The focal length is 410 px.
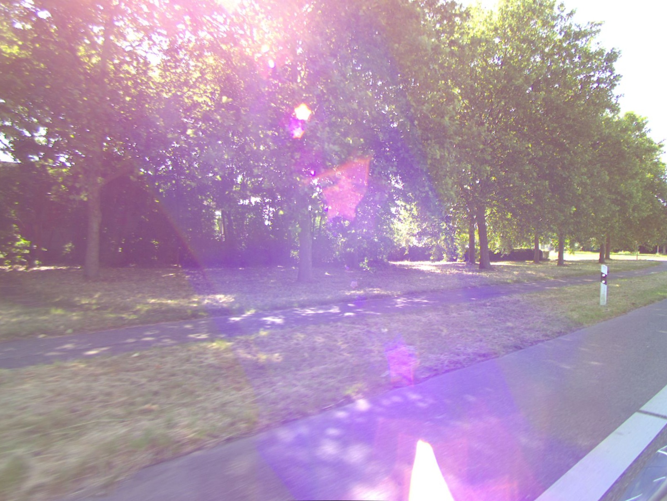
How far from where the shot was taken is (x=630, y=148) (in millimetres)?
22724

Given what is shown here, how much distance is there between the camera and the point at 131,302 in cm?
1156

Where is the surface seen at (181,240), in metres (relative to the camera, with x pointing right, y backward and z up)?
(-9.86, -27.01, 0.65)

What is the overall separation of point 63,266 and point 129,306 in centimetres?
1632

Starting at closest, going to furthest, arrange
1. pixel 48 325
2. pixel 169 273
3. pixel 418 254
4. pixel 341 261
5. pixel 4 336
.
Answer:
pixel 4 336 → pixel 48 325 → pixel 169 273 → pixel 341 261 → pixel 418 254

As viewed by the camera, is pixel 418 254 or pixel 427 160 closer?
pixel 427 160

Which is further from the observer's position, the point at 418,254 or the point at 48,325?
the point at 418,254

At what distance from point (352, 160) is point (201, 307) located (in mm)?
6989

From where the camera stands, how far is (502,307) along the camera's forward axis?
32.4 ft

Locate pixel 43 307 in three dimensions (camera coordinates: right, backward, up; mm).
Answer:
(-6840, -9864, -1290)

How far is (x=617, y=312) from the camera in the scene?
30.6ft

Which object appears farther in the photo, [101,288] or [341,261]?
[341,261]

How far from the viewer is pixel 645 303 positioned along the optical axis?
434 inches

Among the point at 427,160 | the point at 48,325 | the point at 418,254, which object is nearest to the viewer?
the point at 48,325

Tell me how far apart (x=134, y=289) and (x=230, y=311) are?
260 inches

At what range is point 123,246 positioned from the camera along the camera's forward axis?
26145 mm

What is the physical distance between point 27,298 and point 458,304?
12.8m

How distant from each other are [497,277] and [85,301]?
57.3 ft

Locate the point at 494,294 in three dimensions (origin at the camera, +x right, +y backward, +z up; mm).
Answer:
(5258, -13486, -1392)

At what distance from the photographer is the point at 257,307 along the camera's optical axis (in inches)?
409

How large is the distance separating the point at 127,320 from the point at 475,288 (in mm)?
11848

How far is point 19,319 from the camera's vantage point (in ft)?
28.1

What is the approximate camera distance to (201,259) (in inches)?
1079
